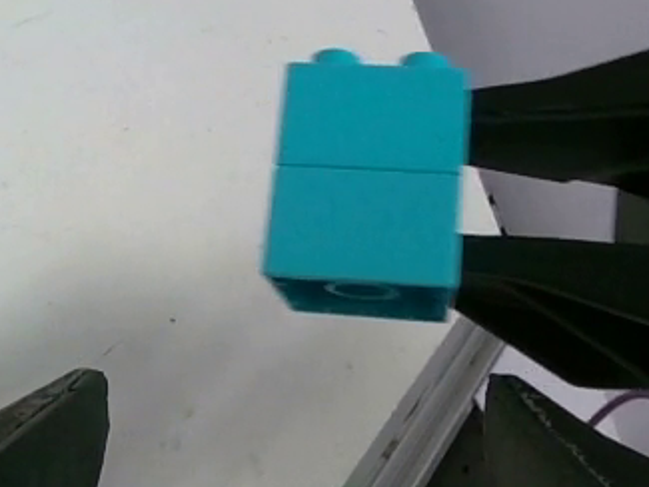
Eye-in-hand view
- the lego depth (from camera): 13cm
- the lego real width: 3cm
